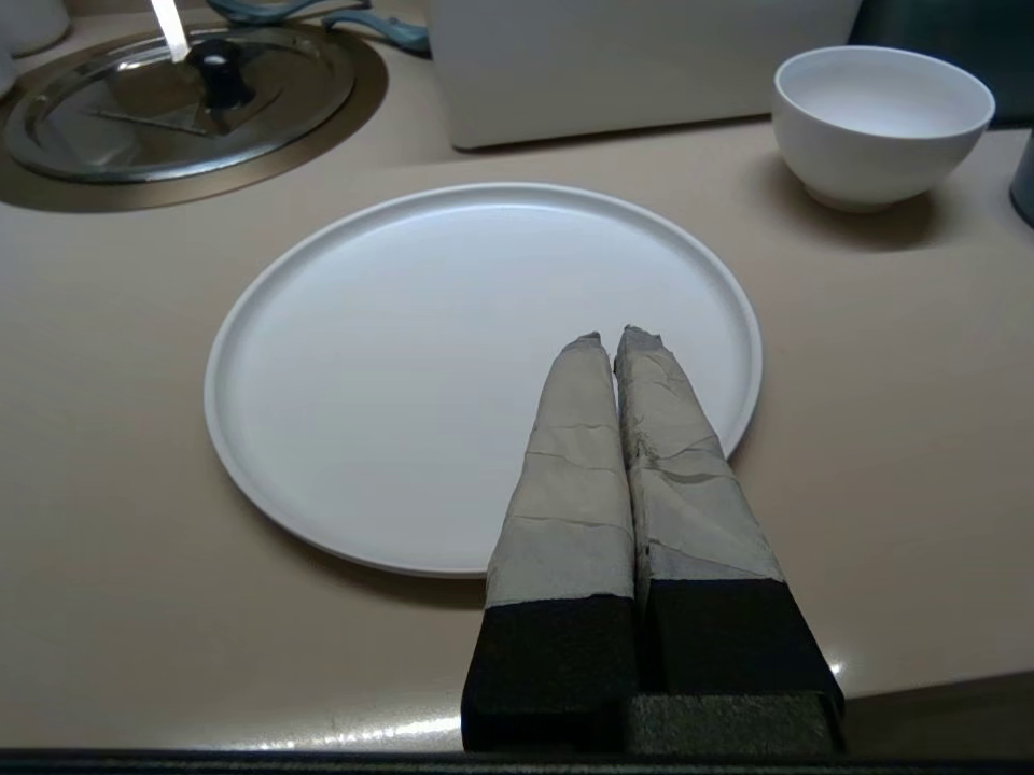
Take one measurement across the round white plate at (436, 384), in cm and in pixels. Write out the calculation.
Actual span ≈ 24.3 cm
Opposite edges: (237, 483), (708, 250)
Span in pixels = √((708 - 237)² + (483 - 250)²) = 525 px
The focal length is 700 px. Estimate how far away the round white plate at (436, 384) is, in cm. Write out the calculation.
Depth = focal length × actual span / span in pixels = 700 × 24.3 / 525 = 32.4 cm
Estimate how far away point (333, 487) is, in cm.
27.6
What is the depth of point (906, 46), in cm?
44.5
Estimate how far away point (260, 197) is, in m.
0.435
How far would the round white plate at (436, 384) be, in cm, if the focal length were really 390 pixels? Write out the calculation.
Depth = focal length × actual span / span in pixels = 390 × 24.3 / 525 = 18.1 cm
